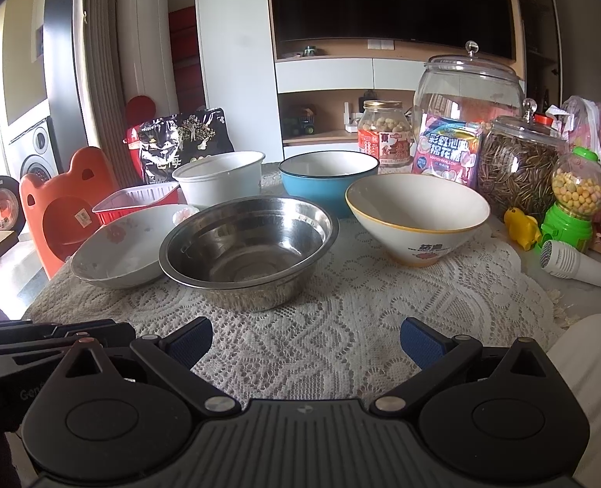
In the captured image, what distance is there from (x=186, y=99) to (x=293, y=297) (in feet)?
6.330

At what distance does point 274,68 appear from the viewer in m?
1.486

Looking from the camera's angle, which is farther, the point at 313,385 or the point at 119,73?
the point at 119,73

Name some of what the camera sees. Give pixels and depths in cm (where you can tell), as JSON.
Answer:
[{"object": "steel bowl", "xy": [247, 249], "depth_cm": 33.5}, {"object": "floral white bowl", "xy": [123, 249], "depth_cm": 36.4}, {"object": "green candy dispenser", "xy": [574, 206]}, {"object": "white toy microphone", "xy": [577, 264]}, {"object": "white tub", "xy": [219, 178], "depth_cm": 36.6}, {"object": "blue bowl", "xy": [329, 178]}]

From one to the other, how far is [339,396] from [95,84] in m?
1.809

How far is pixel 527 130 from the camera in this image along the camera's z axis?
293 mm

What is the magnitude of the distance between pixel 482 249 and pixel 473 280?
6.7cm

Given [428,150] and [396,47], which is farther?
[396,47]

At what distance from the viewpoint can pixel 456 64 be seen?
43.2cm

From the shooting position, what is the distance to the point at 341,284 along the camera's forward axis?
0.905 ft

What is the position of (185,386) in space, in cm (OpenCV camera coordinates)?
(-2.8, 3.4, 6.0)

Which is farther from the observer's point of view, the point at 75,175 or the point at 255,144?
the point at 255,144

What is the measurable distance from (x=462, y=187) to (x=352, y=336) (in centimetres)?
22.2

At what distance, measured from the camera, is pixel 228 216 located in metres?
0.330

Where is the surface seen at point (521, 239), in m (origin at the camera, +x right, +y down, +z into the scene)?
(0.282, -0.007, 0.292)

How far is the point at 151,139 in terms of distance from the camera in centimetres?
56.9

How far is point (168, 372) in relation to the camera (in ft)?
0.215

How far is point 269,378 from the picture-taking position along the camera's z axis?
192 mm
